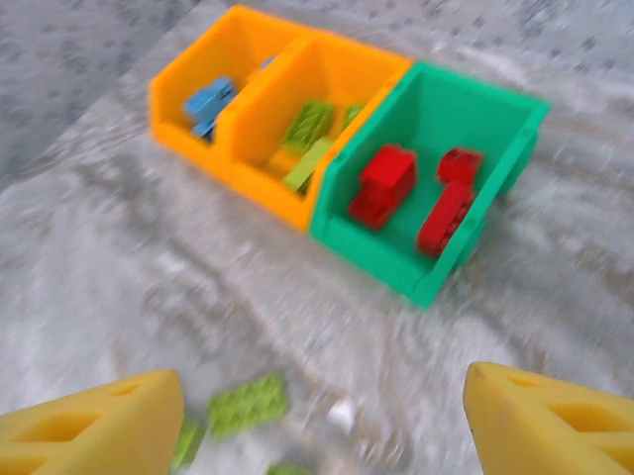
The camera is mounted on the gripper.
Q1. How much more must the gripper move forward for its fingers to be level with the red lego at (450, 210)?
A1. 231 millimeters

Q2. Is the red lego at (450, 210) positioned to the left or right of the gripper in this frame?
A2. Right

